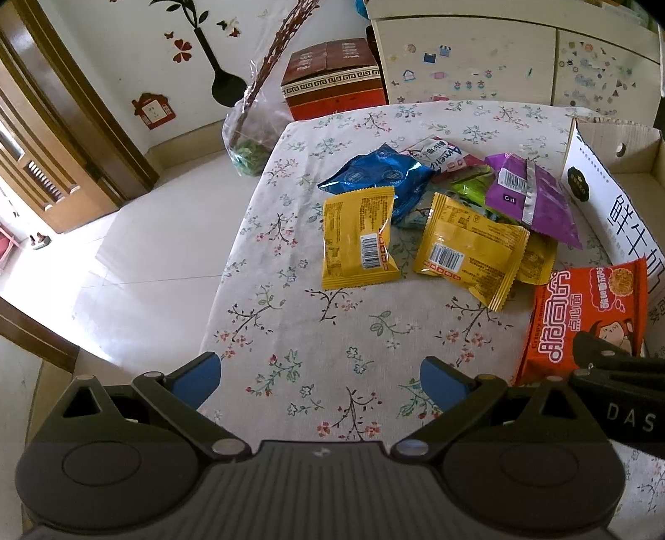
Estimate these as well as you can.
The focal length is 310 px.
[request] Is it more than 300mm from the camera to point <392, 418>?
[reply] no
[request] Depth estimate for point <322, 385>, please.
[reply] 22.6cm
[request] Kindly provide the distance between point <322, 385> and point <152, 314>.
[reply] 66.7cm
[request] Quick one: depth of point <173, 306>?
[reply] 70.2cm
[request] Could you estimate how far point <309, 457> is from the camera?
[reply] 5.7cm
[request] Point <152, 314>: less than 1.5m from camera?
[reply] yes
